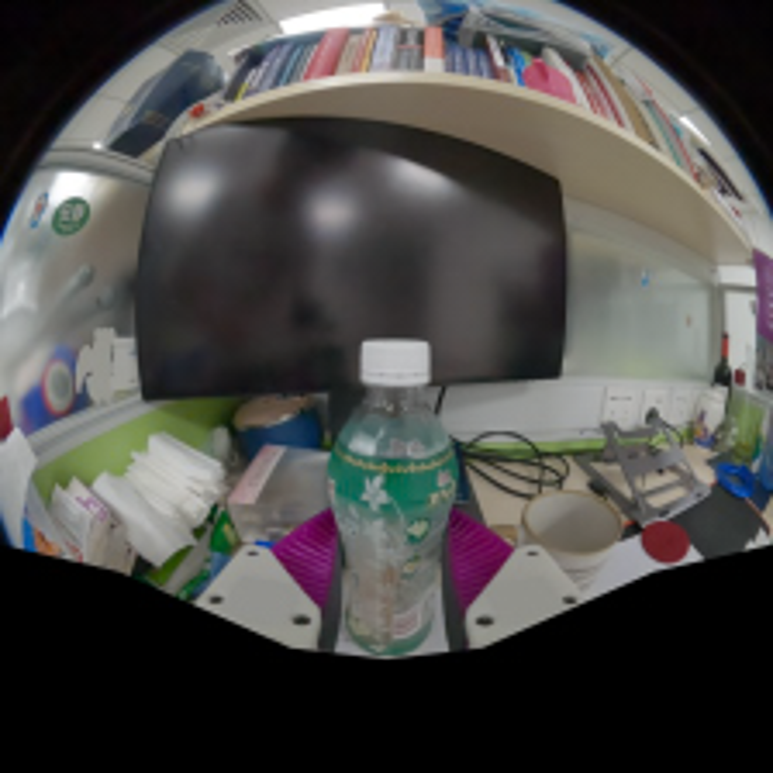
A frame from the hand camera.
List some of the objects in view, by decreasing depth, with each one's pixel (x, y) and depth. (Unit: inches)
1. black cable: [467, 450], 17.9 in
2. blue container: [260, 422], 14.8 in
3. black computer monitor: [270, 250], 10.3 in
4. white cup: [578, 529], 7.9 in

